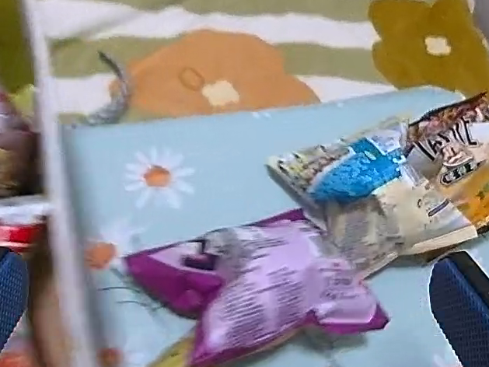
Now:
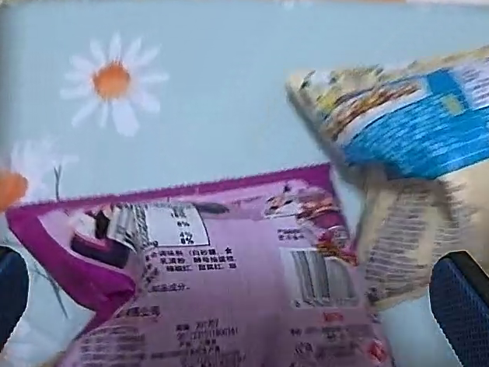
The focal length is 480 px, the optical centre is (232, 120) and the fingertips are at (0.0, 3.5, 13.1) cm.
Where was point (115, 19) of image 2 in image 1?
[146, 137]
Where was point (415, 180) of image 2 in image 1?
[357, 200]
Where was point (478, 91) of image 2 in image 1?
[383, 145]
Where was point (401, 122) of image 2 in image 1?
[343, 170]
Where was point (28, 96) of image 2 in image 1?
[102, 193]
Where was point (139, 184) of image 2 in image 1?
[197, 233]
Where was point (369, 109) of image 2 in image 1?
[324, 167]
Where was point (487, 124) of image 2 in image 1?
[392, 160]
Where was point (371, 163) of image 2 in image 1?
[328, 199]
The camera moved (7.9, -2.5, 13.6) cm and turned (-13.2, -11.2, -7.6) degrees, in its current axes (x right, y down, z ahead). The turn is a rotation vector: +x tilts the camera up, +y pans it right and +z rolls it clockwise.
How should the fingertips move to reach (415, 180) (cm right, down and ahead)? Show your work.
In image 1: (357, 200)
Lens distortion: noticeable, but triangulation still works here
Without the rotation = (357, 200) rotated by (13.2, 11.2, 7.6) degrees = (456, 114)
Disparity in y = 114 − 180 = -66 px
Pixels from centre = 114 − 120 = -6 px
Depth = (focal length × move down − pixels from centre × move ahead) / disparity = (480 × (-2.5) − (-6) × 13.6) / (-66) = (-1200 − (-81.6)) / (-66) = -1118.4 / (-66) = 16.9 cm
Right of the camera ≈ 6.9 cm
Down from the camera ≈ 2.3 cm
From the fingertips = (right, down, depth) − fingertips = (6.9, 2.3, 16.9) − (0.0, 3.5, 13.1) = (6.9, -1.2, 3.8) cm
Between the fingers? no
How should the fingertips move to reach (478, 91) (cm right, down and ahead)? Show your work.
In image 1: (383, 145)
Lens distortion: too large to triangulate
Depth ≈ 17.6 cm
Right of the camera ≈ 10.0 cm
Down from the camera ≈ -1.2 cm
From the fingertips = (right, down, depth) − fingertips = (10.0, -1.2, 17.6) − (0.0, 3.5, 13.1) = (10.0, -4.7, 4.5) cm
Between the fingers? no
